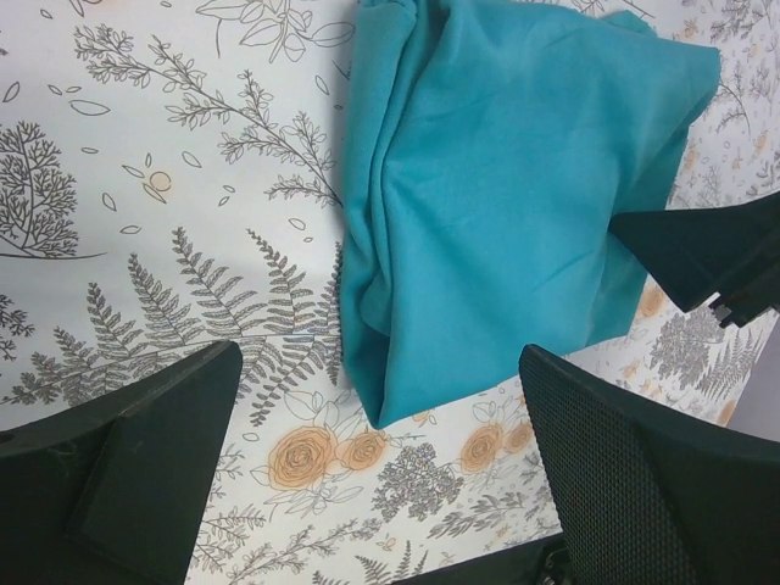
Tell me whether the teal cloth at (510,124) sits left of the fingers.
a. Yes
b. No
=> b. No
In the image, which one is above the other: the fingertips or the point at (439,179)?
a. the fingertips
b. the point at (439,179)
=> b. the point at (439,179)
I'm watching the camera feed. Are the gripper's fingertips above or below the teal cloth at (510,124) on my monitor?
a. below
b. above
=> a. below
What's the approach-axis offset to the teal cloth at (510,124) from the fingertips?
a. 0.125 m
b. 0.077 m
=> a. 0.125 m
